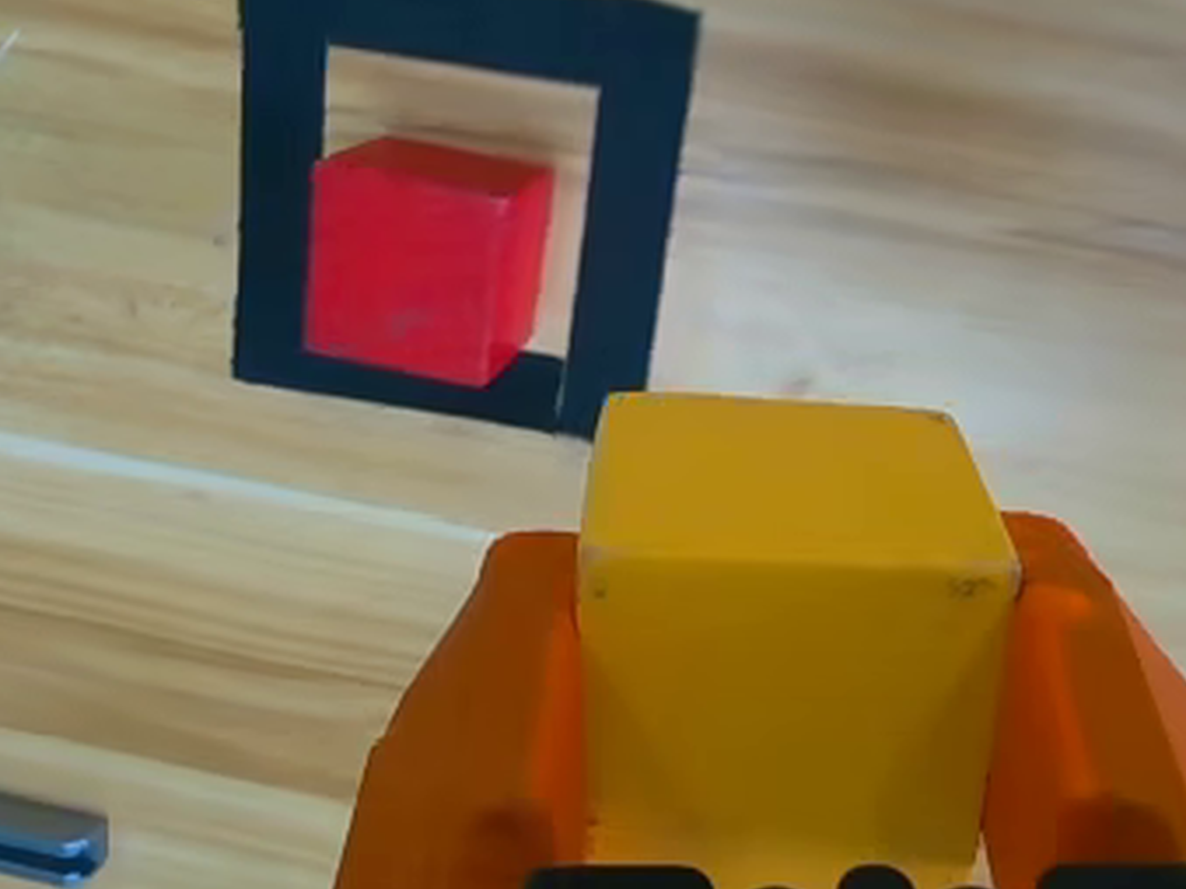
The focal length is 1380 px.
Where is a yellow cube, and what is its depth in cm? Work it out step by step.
Pixel: (795, 565)
Opposite edges: (581, 642), (1000, 672)
Apparent size = sqrt((1000 - 581)**2 + (672 - 642)**2) = 420 px
Physical size ~ 3.9 cm
Distance = focal length * physical size / apparent size = 1380 * 3.9 / 420 = 12.8 cm
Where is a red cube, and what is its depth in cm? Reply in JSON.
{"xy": [428, 236], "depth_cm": 27.4}
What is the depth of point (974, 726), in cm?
13.2
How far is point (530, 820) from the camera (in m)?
0.10
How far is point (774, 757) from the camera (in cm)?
13.3
